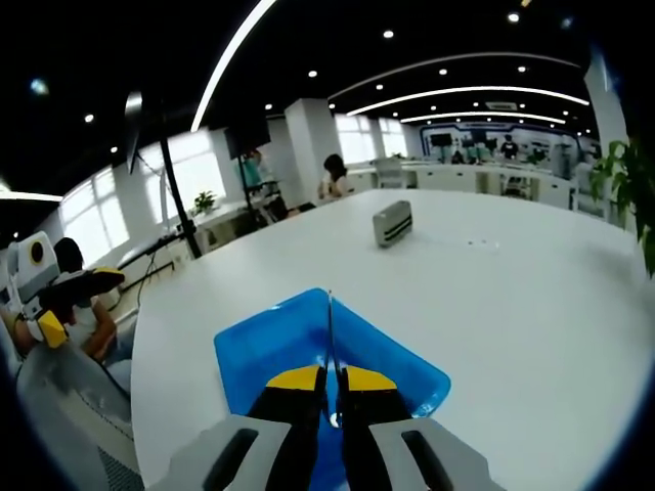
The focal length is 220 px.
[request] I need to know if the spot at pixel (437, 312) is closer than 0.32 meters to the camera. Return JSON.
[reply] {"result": true}
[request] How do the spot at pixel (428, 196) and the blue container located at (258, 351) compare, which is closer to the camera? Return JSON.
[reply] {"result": "blue container located at (258, 351)"}
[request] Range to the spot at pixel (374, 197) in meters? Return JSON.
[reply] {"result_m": 0.912}
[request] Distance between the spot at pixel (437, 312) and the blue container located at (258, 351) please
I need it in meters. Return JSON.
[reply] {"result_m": 0.201}
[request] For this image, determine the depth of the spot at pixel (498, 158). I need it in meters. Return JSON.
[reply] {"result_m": 3.146}
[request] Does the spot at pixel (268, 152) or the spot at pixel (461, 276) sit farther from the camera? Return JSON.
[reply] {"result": "spot at pixel (268, 152)"}
